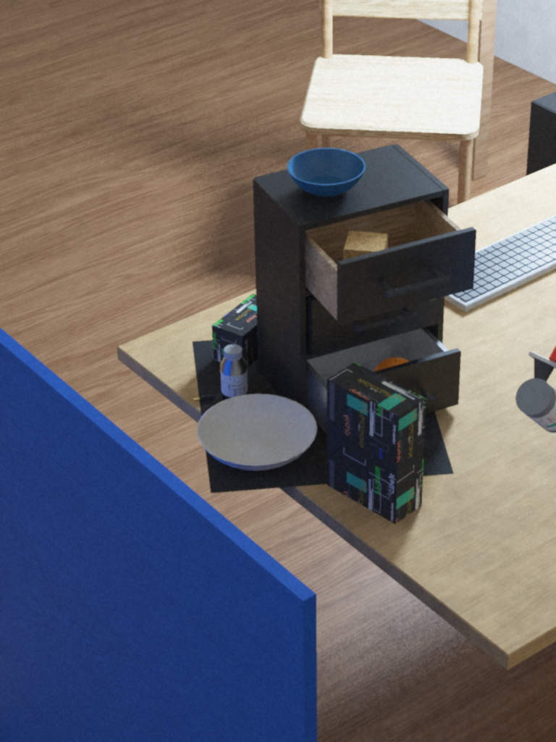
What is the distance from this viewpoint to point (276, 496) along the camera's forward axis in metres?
3.896

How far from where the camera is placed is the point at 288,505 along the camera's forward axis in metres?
3.870

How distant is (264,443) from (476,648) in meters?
0.851

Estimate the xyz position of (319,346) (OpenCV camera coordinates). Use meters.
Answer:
(0.067, -0.039, 2.851)

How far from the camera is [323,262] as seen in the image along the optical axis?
8.913ft

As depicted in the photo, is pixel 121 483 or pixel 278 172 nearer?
pixel 121 483

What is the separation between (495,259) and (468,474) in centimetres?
63.7

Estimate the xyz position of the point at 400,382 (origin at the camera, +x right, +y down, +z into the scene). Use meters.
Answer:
(0.198, 0.018, 2.866)

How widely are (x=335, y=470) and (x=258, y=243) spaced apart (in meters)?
0.407

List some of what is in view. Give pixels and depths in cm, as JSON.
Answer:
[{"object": "bottle", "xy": [233, 372], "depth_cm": 294.2}, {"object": "box", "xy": [375, 442], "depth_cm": 266.1}]

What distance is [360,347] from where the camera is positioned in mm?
3027

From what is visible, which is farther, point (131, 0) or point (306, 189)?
point (131, 0)

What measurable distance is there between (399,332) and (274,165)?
7.627 feet

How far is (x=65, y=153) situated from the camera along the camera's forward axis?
5.243 metres

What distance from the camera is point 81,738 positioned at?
2.911 metres

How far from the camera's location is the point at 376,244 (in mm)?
2723

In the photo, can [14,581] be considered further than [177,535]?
Yes

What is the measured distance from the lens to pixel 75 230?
4.869m
